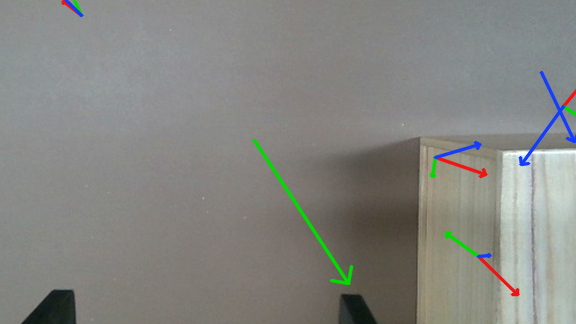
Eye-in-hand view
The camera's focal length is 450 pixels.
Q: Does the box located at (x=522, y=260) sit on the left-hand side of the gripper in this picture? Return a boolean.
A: false
